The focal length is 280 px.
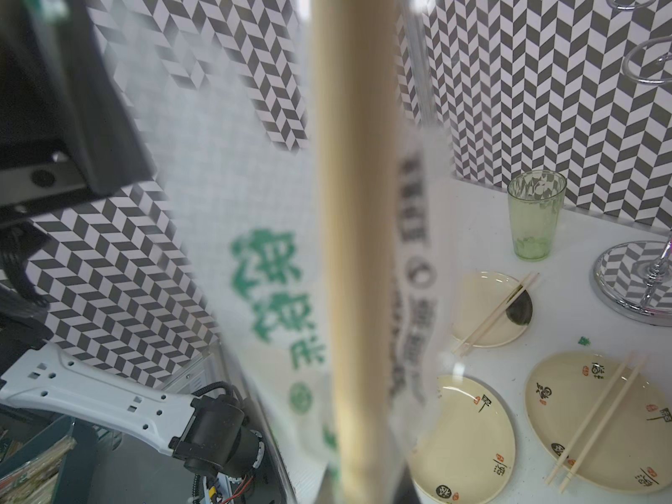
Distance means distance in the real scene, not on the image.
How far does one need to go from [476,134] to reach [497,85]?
0.116 metres

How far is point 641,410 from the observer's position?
0.309 meters

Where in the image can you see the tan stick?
(355, 261)

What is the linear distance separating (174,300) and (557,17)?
0.826 metres

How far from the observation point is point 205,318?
2.172ft

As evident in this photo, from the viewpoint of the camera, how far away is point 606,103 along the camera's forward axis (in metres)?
0.424

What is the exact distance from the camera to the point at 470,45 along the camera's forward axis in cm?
55.9

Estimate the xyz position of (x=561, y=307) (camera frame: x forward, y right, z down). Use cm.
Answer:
(44.0, 37.0, 8.5)

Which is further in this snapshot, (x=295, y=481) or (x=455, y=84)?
(x=455, y=84)

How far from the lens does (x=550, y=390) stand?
36.3 centimetres

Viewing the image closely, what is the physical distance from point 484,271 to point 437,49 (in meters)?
0.467

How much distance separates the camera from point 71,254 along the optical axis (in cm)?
50.2

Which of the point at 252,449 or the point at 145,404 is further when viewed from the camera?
the point at 252,449

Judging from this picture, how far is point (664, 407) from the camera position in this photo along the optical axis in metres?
0.303

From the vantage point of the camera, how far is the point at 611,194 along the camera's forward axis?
0.483 meters

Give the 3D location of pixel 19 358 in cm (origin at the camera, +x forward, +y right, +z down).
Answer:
(32.4, -34.7, 10.9)

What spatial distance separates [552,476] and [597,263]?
0.328 m

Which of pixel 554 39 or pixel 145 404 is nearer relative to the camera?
pixel 145 404
